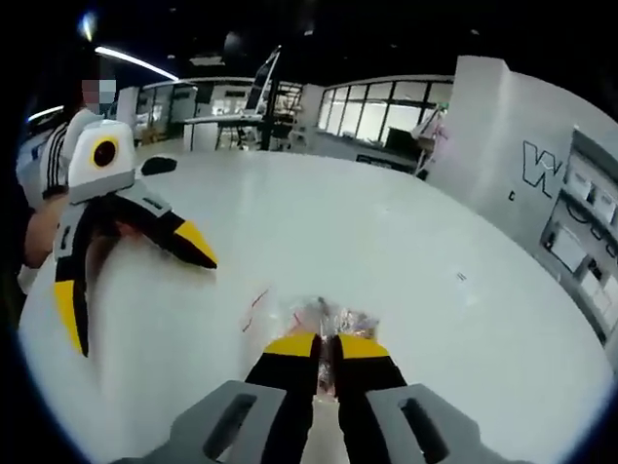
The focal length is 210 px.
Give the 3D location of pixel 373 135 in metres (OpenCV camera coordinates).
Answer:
(1.336, -2.065, 3.853)

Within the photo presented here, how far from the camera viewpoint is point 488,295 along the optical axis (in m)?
0.214

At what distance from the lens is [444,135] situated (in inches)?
76.52

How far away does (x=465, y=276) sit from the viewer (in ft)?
0.830

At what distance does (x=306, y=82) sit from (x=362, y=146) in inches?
135.02

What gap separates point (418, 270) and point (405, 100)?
4011 mm

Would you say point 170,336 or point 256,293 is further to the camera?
point 256,293

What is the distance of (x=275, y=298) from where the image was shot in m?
0.174

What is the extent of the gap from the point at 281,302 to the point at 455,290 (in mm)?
229

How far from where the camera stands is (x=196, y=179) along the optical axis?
0.407m

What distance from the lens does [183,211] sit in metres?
0.280

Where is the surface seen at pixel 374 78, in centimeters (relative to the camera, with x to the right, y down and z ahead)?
(137.2, -340.5, 342.7)

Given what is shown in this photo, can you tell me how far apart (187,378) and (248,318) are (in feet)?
0.235

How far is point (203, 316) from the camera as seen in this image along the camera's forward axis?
14.1cm

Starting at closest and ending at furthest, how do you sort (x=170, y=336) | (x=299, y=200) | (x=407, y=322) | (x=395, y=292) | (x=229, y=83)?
(x=170, y=336) → (x=407, y=322) → (x=395, y=292) → (x=299, y=200) → (x=229, y=83)

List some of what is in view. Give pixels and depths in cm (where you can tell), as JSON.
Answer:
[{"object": "round white table", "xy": [436, 251], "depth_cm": 30.9}, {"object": "bag", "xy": [328, 315]}, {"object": "person", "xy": [70, 143]}]

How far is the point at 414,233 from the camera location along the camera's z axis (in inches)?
13.92
